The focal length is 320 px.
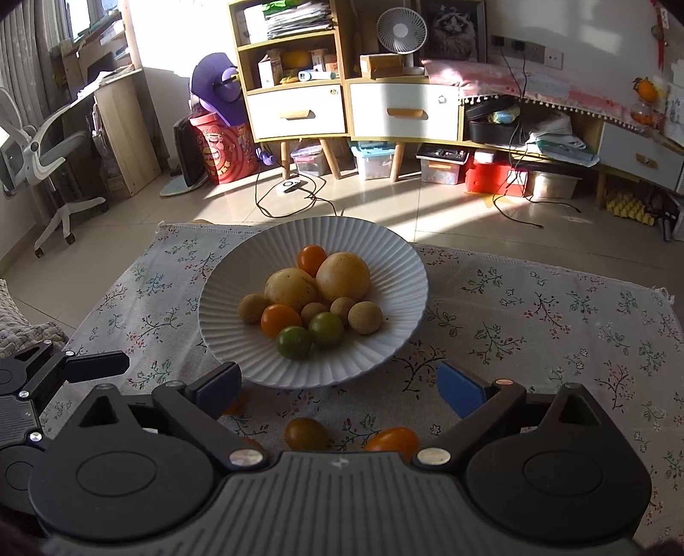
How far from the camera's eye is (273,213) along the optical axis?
3.553 ft

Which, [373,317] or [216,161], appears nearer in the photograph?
[373,317]

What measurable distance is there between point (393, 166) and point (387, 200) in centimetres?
16.0

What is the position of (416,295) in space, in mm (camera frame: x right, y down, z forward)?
(65, 4, 261)

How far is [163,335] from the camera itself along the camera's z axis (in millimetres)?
298

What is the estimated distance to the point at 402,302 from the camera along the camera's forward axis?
0.266 metres

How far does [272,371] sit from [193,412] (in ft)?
0.527

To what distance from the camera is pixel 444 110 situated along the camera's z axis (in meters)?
0.878

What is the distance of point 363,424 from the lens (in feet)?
0.717

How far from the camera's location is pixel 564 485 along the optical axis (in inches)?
1.59

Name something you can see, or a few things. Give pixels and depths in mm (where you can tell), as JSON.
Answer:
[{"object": "dark orange tomato", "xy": [306, 432], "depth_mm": 202}, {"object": "oval orange tomato", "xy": [393, 440], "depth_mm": 184}, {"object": "white ribbed plate", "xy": [397, 264], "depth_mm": 299}, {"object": "office chair", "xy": [47, 149]}]

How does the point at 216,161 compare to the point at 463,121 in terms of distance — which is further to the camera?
the point at 216,161

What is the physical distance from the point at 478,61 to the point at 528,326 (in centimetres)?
115.0

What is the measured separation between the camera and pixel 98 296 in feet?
2.990

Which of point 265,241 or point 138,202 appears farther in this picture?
point 138,202

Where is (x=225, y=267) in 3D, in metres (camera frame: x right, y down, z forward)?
(-0.117, -0.024, 0.315)

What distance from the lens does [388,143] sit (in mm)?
1077

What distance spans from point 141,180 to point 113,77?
66.1cm
